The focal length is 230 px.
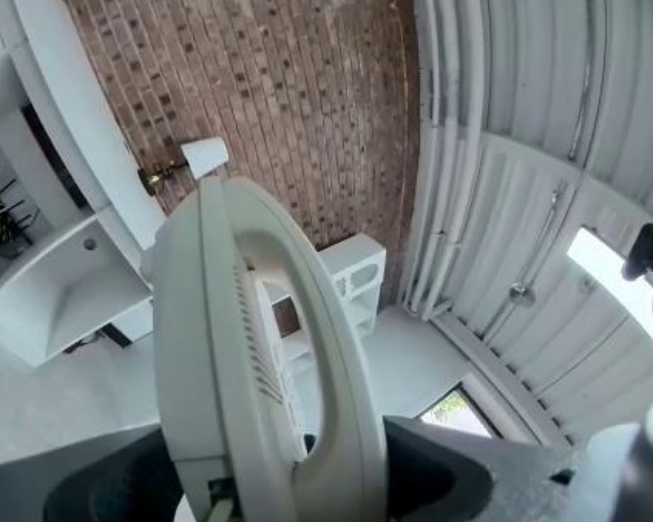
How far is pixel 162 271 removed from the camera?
8.4 cm

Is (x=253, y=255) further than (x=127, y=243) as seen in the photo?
No

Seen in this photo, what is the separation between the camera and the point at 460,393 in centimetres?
228.9

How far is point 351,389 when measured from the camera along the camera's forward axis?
0.074 m

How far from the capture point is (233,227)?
100 mm

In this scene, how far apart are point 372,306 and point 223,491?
199.5 centimetres

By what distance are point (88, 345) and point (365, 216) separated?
1.990 metres

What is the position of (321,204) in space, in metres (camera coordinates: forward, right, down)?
(1.533, -0.024, -0.364)

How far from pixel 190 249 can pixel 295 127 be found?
1.305 meters

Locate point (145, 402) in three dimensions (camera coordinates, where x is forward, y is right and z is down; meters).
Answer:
(0.815, -0.911, 0.705)

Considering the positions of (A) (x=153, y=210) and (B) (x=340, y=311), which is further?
(A) (x=153, y=210)

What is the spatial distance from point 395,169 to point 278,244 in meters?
1.838

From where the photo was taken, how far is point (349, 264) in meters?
1.514

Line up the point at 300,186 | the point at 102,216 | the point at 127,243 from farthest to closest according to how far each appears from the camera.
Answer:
the point at 300,186 → the point at 127,243 → the point at 102,216

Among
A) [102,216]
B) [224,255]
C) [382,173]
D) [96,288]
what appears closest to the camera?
[224,255]

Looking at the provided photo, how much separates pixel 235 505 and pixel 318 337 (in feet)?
0.225

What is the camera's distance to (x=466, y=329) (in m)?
2.434

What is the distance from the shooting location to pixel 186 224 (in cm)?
9.4

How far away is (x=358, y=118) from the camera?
1359 millimetres

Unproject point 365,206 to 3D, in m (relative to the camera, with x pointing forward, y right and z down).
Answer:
(1.748, 0.283, -0.399)

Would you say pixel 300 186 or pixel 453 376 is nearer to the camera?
pixel 300 186

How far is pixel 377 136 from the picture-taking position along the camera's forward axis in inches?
58.89

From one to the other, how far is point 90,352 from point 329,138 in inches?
70.62
